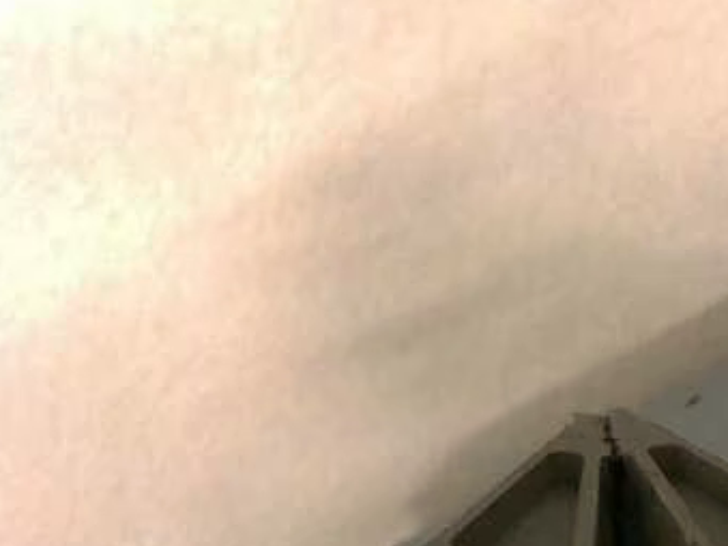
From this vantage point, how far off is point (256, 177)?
0.206 m
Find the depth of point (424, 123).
0.200 m
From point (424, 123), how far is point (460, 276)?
0.034 m
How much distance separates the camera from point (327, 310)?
0.210 m
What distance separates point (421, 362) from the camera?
0.210 m
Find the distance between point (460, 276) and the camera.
0.206 m
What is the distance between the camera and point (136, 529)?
0.225 m
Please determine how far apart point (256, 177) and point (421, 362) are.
0.054 m
